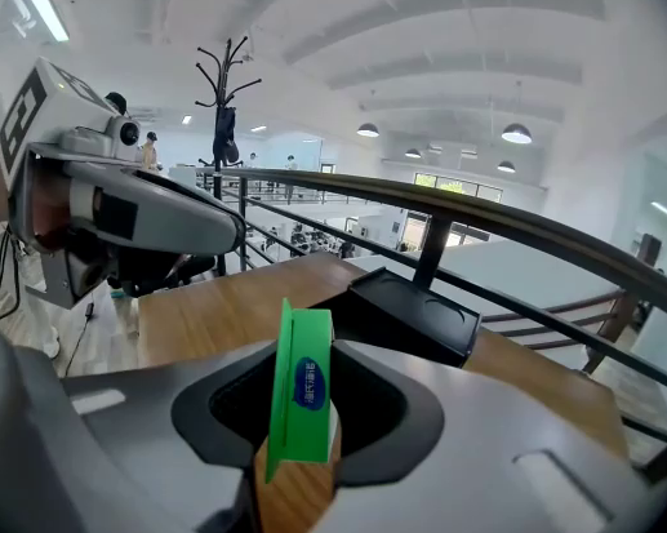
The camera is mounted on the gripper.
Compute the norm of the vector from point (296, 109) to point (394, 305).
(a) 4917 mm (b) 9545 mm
(a)

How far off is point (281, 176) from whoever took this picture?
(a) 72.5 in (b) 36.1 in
(b)

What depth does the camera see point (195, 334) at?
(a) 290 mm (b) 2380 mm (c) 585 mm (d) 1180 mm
(a)

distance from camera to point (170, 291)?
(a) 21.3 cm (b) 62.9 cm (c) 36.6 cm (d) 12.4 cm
(c)

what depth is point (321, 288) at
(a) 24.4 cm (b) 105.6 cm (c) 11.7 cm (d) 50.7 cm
(d)

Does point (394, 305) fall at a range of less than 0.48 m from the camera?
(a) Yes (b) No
(a)

